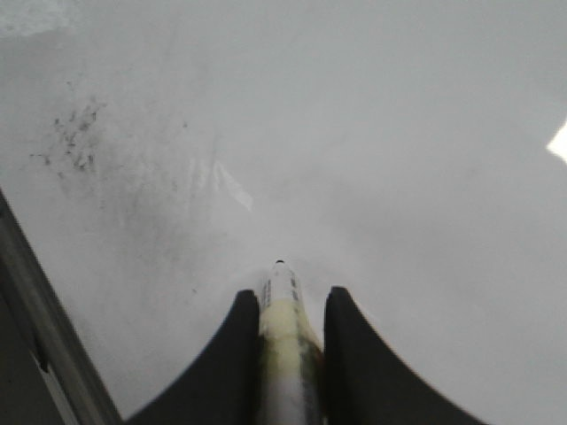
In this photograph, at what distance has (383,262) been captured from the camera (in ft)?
0.654

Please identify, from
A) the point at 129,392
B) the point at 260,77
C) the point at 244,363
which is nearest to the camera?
the point at 244,363

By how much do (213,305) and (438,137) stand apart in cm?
13.9

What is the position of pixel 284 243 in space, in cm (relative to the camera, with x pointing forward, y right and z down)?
(21.9, -0.1, 2.1)

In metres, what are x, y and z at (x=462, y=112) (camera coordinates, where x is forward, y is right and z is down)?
(0.202, 0.081, -0.042)

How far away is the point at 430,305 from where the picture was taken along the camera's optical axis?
18.8cm

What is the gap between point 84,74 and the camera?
0.979 ft

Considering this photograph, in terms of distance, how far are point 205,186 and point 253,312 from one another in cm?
15.5

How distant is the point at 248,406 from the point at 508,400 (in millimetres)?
136

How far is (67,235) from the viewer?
0.267 m

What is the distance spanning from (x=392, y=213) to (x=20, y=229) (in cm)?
23.5

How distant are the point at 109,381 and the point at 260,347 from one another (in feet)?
0.573

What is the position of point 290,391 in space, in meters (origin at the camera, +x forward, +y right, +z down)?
(0.085, 0.001, 0.037)

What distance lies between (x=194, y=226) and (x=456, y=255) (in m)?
0.135

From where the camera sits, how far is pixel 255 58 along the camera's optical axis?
25.3cm

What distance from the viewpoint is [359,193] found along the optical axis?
0.695 ft

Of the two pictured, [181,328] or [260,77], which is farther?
[260,77]

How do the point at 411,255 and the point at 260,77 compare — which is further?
the point at 260,77

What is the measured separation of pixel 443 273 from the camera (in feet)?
0.619

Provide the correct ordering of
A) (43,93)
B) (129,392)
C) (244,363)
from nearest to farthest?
(244,363) → (129,392) → (43,93)

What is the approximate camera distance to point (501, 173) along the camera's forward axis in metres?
0.189

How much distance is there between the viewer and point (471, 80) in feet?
0.667

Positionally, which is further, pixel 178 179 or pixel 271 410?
pixel 178 179
